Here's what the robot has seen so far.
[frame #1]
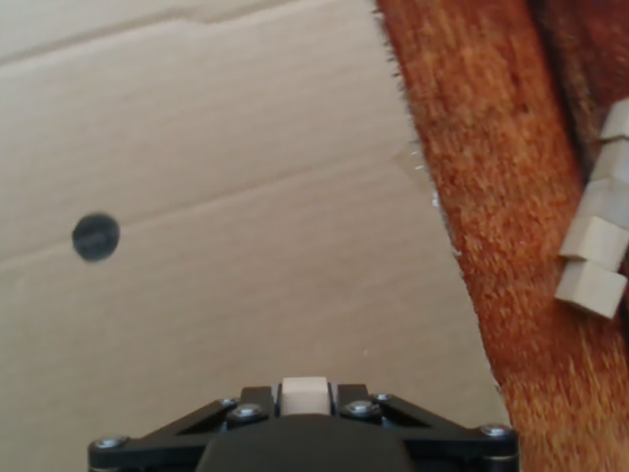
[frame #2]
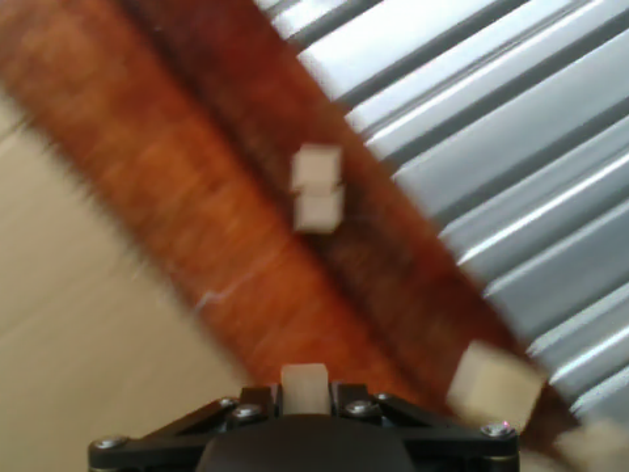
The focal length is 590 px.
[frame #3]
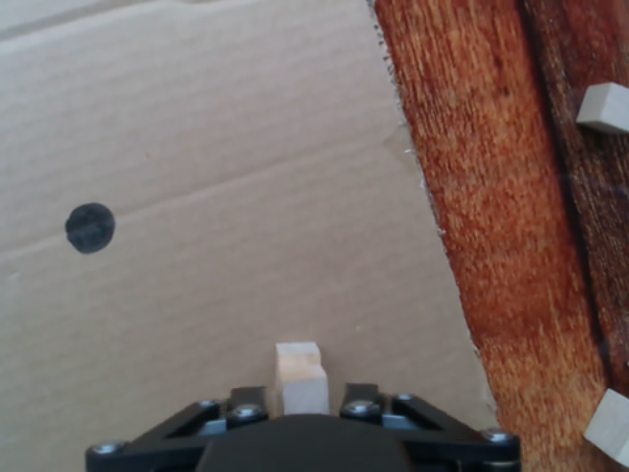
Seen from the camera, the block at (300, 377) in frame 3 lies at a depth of 25 centimetres.
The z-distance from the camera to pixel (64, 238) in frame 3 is 27 centimetres.
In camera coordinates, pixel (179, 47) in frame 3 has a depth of 27 centimetres.
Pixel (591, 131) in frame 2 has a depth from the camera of 32 centimetres.
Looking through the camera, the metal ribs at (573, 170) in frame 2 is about 32 centimetres away.
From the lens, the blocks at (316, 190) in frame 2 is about 29 centimetres away.
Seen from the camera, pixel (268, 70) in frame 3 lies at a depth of 28 centimetres.
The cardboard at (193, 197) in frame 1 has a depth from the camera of 27 centimetres.
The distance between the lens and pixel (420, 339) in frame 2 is 31 centimetres.
